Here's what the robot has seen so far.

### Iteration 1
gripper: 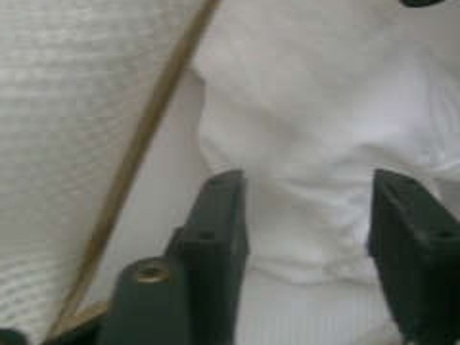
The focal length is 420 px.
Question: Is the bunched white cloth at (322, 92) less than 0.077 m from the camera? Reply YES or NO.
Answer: NO.

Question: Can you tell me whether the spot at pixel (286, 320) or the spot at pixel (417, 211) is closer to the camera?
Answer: The spot at pixel (417, 211).


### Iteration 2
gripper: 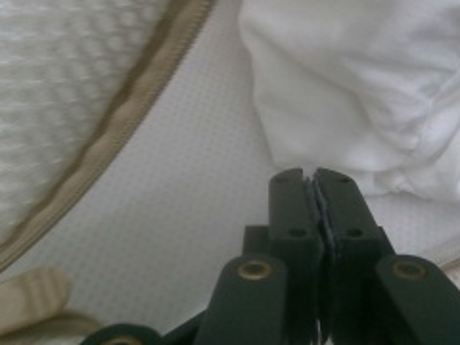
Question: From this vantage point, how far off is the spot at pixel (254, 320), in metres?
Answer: 0.060 m.

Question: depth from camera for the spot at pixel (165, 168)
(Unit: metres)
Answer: 0.174 m.


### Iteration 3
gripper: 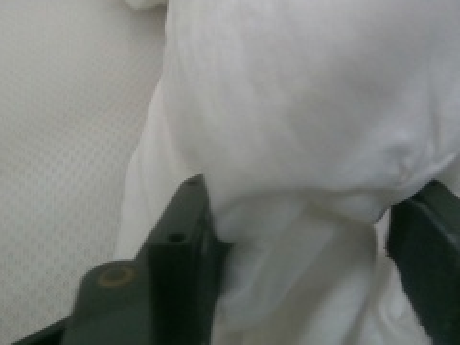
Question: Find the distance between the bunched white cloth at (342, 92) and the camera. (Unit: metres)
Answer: 0.070 m.


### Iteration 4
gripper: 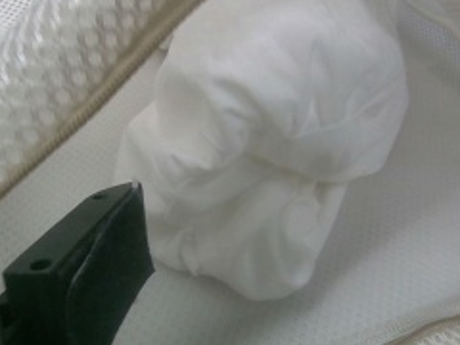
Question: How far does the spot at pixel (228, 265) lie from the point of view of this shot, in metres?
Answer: 0.161 m.

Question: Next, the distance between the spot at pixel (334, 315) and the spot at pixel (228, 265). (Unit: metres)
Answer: 0.045 m.

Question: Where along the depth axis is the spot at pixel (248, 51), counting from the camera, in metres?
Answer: 0.129 m.

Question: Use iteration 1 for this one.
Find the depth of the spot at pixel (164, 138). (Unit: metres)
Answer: 0.244 m.

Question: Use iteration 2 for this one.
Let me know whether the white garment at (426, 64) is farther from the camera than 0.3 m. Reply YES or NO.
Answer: NO.

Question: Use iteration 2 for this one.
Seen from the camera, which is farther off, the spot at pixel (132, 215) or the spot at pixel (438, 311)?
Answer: The spot at pixel (132, 215).

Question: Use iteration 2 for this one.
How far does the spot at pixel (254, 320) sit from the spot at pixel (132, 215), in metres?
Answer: 0.110 m.

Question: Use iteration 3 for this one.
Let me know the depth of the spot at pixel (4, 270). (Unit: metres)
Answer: 0.139 m.

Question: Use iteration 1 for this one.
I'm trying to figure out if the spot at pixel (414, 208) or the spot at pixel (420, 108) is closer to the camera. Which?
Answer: The spot at pixel (414, 208).

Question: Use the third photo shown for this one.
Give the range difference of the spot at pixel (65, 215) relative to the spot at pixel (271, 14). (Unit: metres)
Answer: 0.076 m.

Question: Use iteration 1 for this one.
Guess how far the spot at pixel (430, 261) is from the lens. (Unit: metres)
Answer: 0.070 m.

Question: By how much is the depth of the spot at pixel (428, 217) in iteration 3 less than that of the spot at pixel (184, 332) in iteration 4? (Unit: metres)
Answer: 0.080 m.

